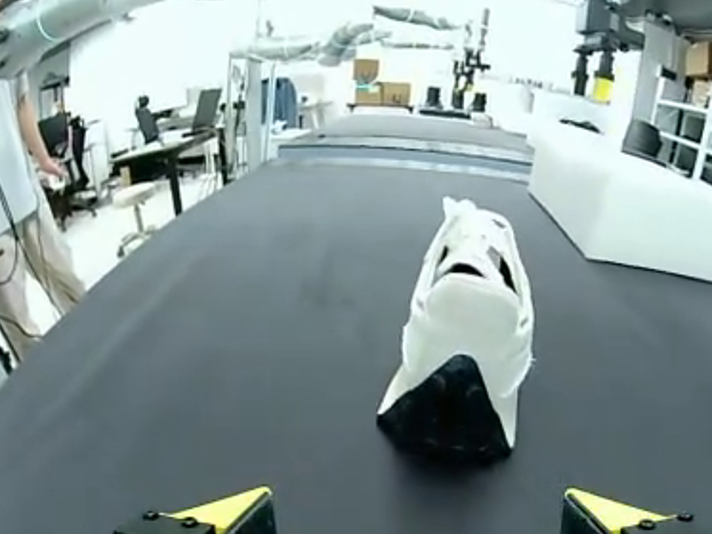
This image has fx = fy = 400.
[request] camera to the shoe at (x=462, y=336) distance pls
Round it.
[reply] approx. 20 cm
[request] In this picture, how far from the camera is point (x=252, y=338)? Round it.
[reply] approx. 34 cm
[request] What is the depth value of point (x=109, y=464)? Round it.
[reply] approx. 22 cm
